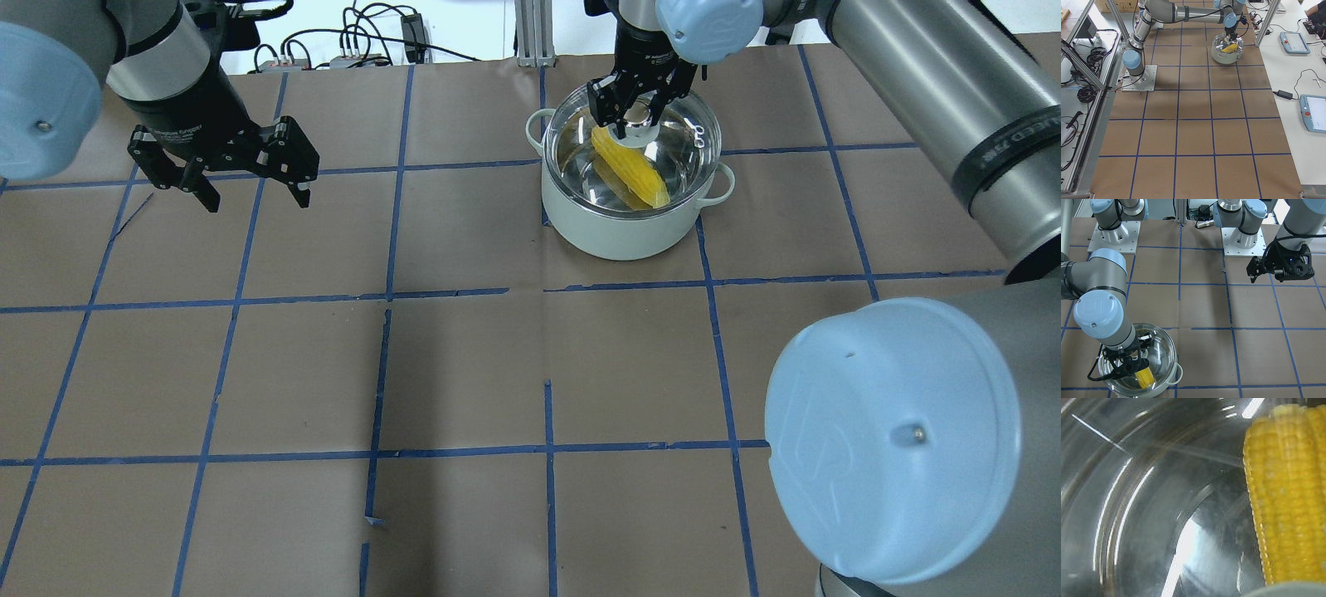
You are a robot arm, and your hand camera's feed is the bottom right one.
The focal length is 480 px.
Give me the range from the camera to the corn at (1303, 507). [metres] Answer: 0.214 metres
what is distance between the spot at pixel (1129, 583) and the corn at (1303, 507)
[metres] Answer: 0.104 metres
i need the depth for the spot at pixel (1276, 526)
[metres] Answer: 0.220 metres
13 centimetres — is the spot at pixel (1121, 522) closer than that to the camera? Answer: No
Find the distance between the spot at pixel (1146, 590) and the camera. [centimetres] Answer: 26.4 centimetres
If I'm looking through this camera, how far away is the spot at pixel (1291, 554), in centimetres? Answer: 21.7 centimetres
